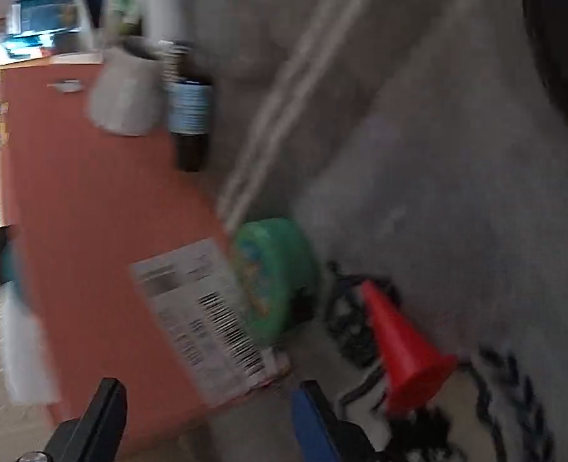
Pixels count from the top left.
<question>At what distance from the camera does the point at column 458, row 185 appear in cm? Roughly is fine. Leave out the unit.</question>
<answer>11</answer>
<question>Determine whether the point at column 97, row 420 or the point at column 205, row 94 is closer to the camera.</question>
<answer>point at column 97, row 420</answer>
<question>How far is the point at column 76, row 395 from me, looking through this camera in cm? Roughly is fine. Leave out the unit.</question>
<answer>14</answer>
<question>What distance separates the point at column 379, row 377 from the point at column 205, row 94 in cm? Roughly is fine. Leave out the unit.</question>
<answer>18</answer>
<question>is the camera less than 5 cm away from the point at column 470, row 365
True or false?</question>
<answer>false</answer>
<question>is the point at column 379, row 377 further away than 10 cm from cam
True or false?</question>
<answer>true</answer>
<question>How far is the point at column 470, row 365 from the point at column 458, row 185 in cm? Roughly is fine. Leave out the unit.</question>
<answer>6</answer>
